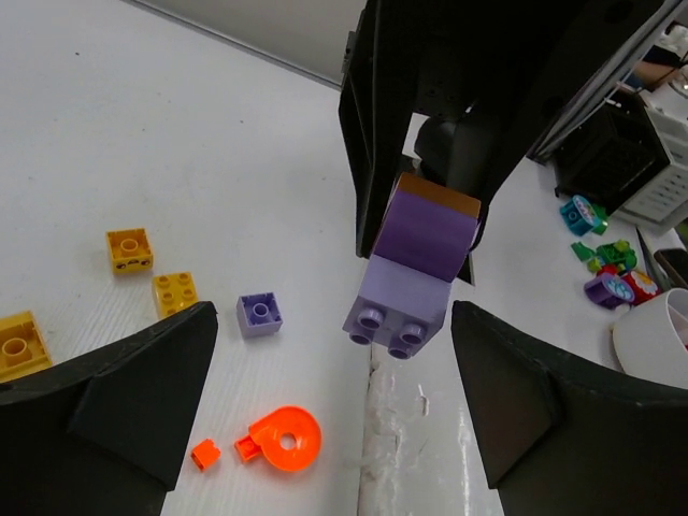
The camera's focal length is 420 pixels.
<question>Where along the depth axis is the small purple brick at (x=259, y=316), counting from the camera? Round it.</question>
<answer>approximately 37 cm</answer>
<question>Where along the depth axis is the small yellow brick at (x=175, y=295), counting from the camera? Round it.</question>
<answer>approximately 35 cm</answer>
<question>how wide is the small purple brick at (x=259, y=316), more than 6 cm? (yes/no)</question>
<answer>no</answer>
